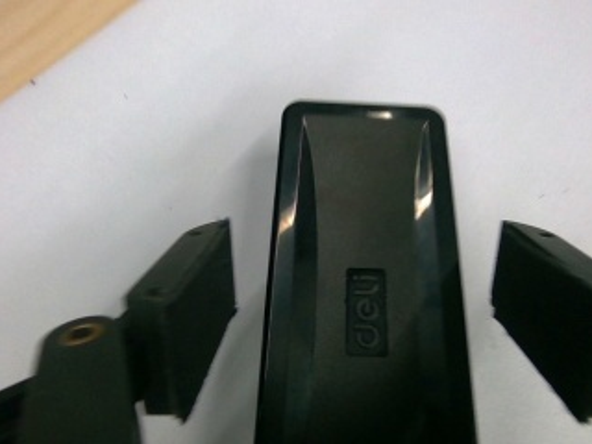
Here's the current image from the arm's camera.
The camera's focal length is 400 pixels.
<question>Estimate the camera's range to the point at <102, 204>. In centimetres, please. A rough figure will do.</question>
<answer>14</answer>
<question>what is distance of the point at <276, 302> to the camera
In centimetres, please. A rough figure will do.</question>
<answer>8</answer>
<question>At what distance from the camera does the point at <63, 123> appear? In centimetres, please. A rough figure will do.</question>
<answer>15</answer>
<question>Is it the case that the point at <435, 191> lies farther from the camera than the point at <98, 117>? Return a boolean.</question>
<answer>false</answer>
